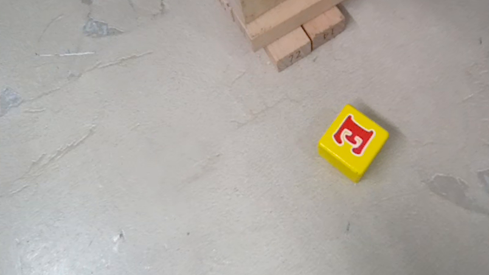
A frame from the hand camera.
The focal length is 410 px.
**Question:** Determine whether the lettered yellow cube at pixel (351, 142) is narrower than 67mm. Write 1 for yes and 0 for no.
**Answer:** 1

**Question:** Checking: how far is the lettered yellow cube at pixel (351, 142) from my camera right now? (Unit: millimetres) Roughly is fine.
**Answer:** 224

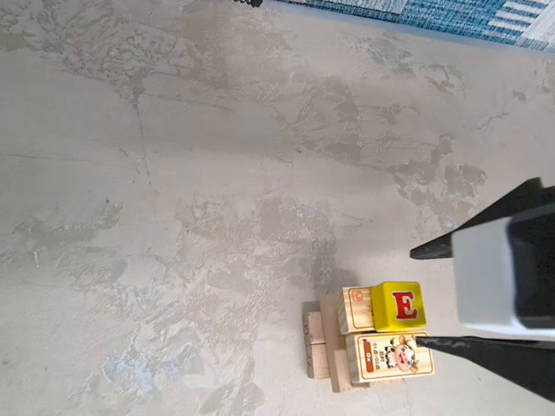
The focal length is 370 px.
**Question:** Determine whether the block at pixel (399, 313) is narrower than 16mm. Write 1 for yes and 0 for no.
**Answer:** 0

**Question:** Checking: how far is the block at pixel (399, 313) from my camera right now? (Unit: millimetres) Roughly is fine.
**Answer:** 242

